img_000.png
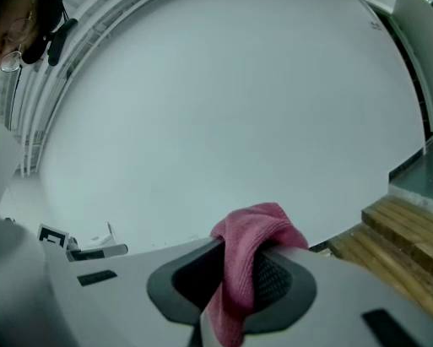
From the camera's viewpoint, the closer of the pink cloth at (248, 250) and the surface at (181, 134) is the pink cloth at (248, 250).
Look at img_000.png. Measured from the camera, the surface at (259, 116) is 64.1 centimeters away.
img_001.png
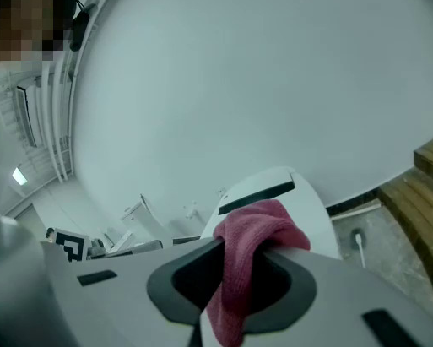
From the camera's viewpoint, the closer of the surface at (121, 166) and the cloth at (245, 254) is the cloth at (245, 254).
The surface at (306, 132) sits 49.2 centimeters from the camera.
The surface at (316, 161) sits 52.3 centimeters from the camera.
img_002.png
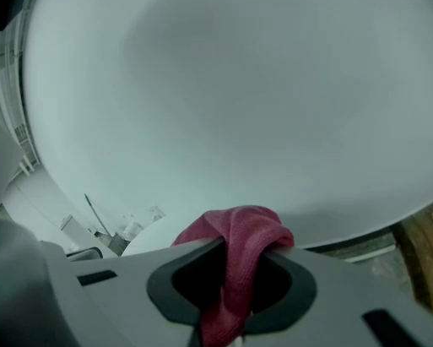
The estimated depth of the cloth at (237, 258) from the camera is 8.2 centimeters.
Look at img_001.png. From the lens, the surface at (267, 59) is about 42.5 centimeters away.
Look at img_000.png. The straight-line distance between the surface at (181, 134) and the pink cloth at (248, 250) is 77.6 centimeters.
